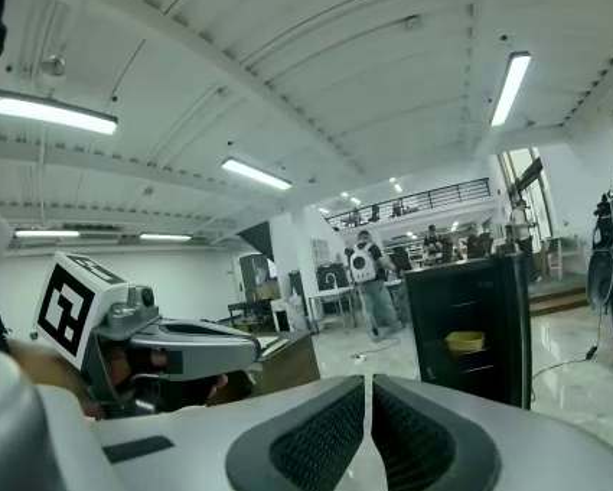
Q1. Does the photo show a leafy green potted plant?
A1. Nope.

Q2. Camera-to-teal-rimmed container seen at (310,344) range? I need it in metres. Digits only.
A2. Not found.

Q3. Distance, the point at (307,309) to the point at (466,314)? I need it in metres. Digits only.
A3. 3.85

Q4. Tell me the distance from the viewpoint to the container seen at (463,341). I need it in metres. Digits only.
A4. 0.69

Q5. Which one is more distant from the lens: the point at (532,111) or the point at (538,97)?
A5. point at (532,111)

